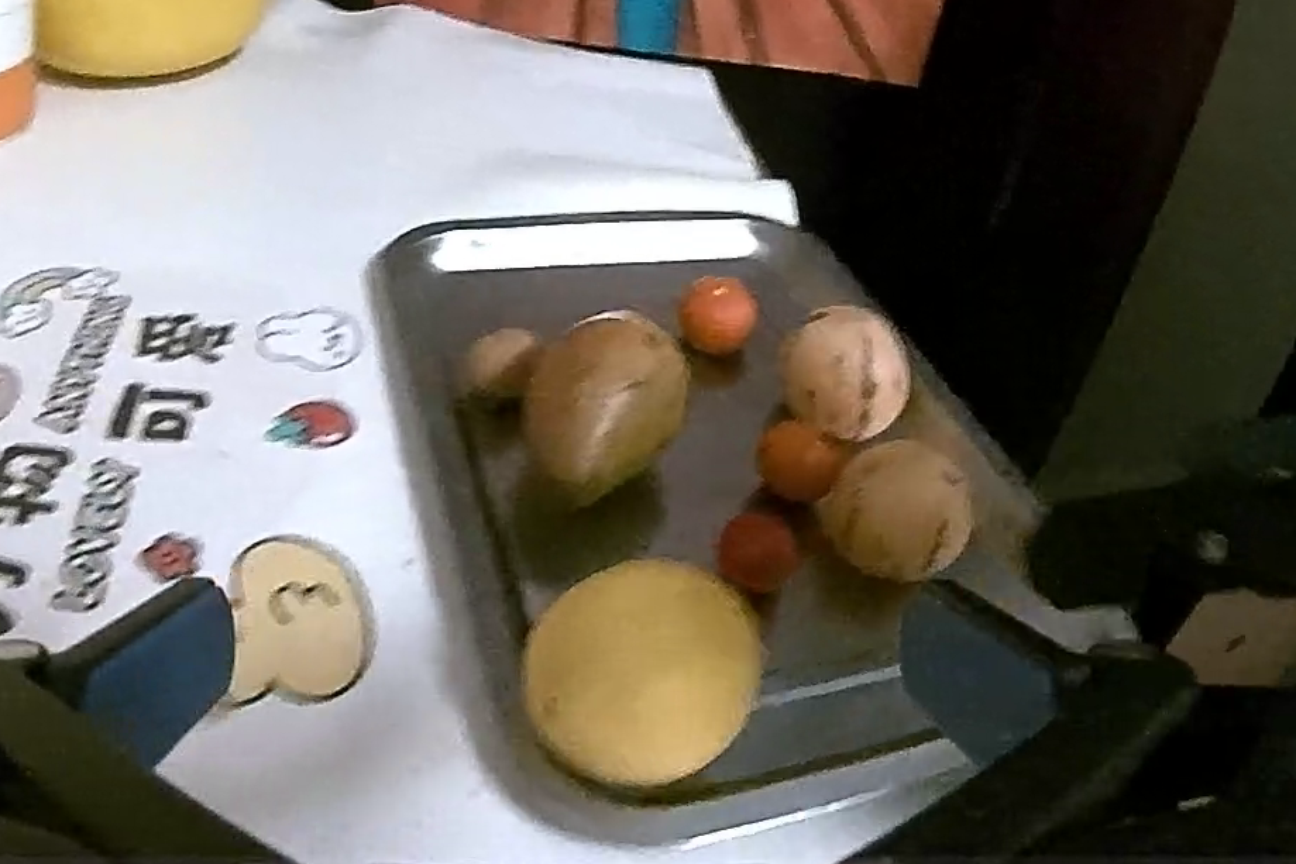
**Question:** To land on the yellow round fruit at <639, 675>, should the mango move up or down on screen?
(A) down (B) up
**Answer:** (A)

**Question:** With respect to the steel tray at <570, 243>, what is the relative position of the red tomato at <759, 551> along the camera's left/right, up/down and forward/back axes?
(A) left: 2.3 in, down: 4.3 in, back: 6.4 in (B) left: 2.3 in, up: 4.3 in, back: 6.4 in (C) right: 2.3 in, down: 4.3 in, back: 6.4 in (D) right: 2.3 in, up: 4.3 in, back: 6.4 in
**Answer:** (C)

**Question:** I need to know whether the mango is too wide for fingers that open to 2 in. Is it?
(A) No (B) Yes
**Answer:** (B)

